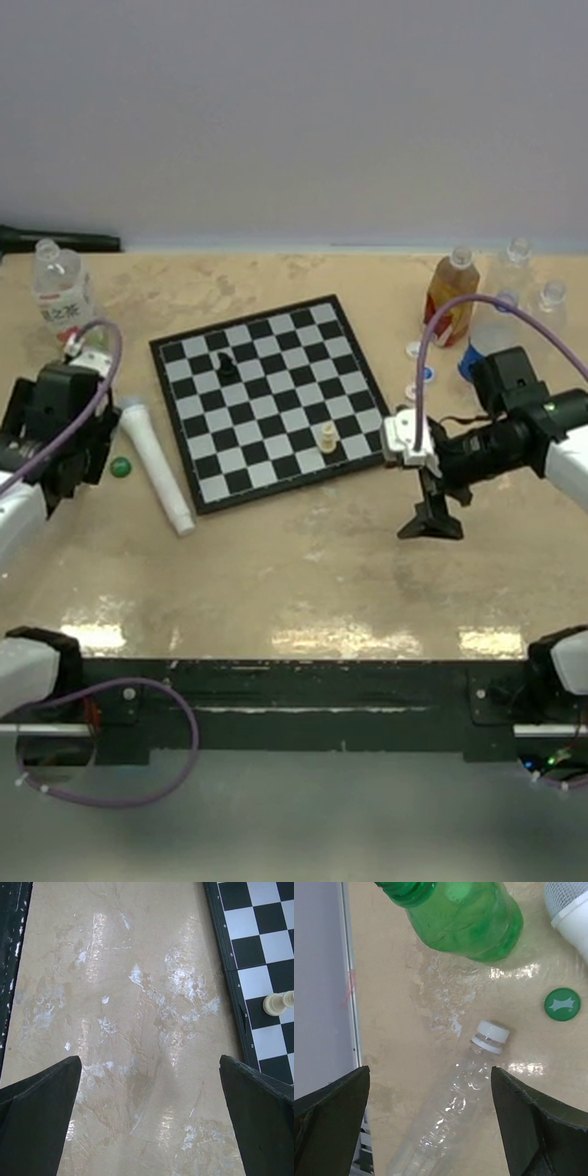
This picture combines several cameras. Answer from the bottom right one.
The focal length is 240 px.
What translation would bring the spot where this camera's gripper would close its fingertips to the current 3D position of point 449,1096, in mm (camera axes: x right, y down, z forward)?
(17, 53, 130)

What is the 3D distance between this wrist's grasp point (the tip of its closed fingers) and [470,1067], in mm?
128

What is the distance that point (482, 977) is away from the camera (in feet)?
0.82

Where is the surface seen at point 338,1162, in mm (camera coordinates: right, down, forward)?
(-43, 56, 99)

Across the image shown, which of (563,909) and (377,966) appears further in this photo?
(377,966)

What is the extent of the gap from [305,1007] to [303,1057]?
0.07m

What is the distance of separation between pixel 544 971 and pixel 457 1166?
249mm

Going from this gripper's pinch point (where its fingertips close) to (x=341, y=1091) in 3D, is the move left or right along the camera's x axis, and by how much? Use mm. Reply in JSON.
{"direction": "left", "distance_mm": 36}

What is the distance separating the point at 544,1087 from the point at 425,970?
0.18 metres

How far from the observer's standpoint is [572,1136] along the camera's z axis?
5.5 centimetres

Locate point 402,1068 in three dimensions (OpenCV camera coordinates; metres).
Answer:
(-0.052, 0.052, 0.318)

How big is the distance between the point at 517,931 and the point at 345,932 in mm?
265

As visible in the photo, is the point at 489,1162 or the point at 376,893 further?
the point at 376,893

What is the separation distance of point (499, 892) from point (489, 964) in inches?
4.07

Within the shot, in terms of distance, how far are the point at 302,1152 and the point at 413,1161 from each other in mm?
187

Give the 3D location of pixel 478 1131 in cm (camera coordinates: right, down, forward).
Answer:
(4.4, 11.9, 27.4)

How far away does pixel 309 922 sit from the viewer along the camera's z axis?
13.09 inches

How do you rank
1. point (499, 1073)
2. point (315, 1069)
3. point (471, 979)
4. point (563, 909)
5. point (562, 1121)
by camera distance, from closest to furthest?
point (562, 1121)
point (499, 1073)
point (563, 909)
point (471, 979)
point (315, 1069)

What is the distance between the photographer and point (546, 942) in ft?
0.70

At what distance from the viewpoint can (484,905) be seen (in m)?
0.13

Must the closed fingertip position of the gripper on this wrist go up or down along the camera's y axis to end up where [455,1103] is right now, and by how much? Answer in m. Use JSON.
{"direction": "down", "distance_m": 0.060}

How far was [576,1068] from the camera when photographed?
21.6cm

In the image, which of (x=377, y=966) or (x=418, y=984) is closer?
(x=418, y=984)

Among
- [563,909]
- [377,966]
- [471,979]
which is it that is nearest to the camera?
[563,909]

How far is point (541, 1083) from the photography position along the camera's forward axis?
233 millimetres

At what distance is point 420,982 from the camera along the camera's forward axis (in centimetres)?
28.7

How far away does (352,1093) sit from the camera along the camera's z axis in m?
0.11
